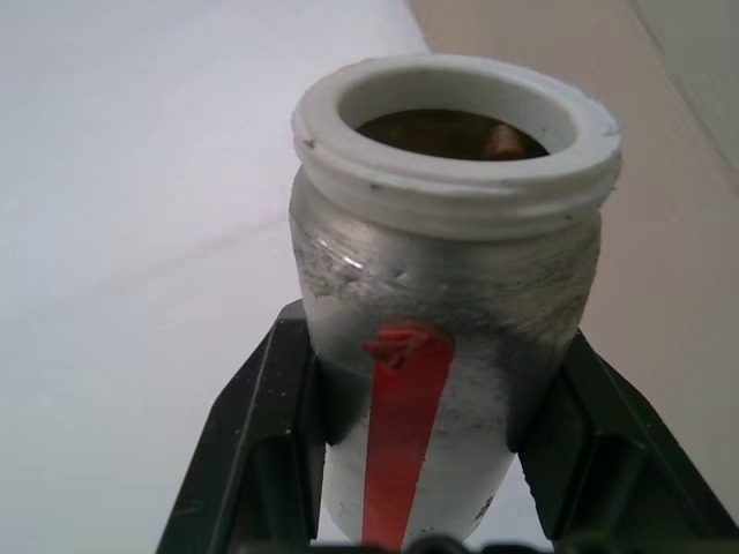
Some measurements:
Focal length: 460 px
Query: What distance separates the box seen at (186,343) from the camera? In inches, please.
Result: box not found
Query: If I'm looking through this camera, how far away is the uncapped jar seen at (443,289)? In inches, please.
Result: around 2.2 inches
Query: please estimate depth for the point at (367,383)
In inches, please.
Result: around 2.5 inches
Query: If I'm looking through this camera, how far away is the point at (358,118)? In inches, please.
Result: around 2.5 inches
